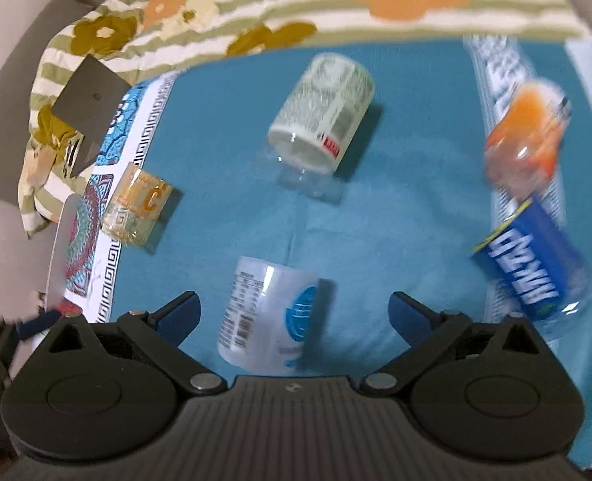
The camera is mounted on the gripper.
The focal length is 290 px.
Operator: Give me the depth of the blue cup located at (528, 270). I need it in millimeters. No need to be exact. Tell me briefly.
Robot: Depth: 136 mm.
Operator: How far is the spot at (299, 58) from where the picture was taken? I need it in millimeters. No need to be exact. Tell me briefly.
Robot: Roughly 296 mm.
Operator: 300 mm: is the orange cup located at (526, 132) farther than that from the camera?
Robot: no
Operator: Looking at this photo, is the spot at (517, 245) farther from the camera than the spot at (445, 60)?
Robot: no
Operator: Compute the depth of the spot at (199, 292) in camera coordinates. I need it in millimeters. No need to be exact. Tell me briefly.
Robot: Around 273 mm.
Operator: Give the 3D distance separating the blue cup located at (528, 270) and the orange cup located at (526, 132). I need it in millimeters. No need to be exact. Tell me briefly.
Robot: 94 mm or so.
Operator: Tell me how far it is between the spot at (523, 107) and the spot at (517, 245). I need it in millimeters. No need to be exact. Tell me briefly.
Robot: Around 108 mm, point to point.
